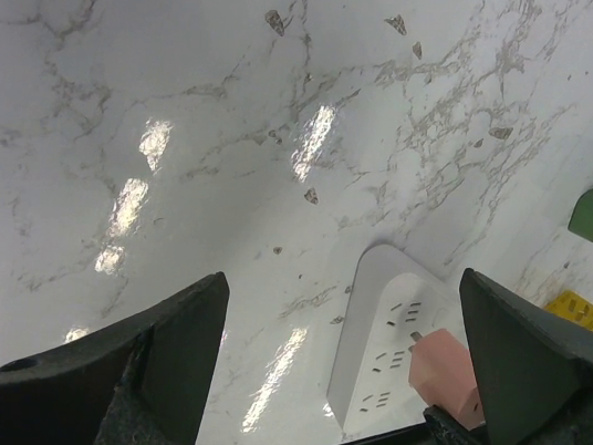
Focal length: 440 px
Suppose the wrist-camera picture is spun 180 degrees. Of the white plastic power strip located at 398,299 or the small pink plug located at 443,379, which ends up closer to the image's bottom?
The white plastic power strip.
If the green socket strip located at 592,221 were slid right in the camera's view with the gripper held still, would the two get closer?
No.
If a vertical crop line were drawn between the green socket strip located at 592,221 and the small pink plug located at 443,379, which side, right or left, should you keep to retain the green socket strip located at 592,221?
Right.
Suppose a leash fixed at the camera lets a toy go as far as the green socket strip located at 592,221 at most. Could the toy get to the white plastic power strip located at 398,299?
Yes.
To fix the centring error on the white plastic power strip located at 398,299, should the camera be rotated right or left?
Right.
